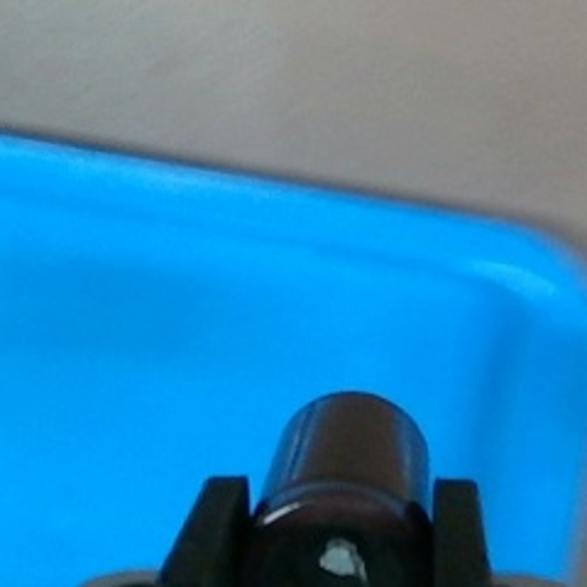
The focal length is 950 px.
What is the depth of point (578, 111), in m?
0.285
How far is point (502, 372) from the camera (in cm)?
29.5
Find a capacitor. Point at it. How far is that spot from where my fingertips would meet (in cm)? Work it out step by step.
Where the fingertips would meet: at (337, 567), depth ≈ 16.4 cm
Capacitor: at (336, 566), depth ≈ 13.7 cm
Forward = object depth - fingertip depth = 13.7 - 16.4 = -2.7 cm
Right of the fingertips ≈ 0.2 cm
Down from the fingertips ≈ -1.1 cm
Straight-line distance = √(forward² + right² + down²) = √((-2.7)² + 0.2² + (-1.1)²) = 2.9 cm
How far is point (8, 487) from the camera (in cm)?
32.7
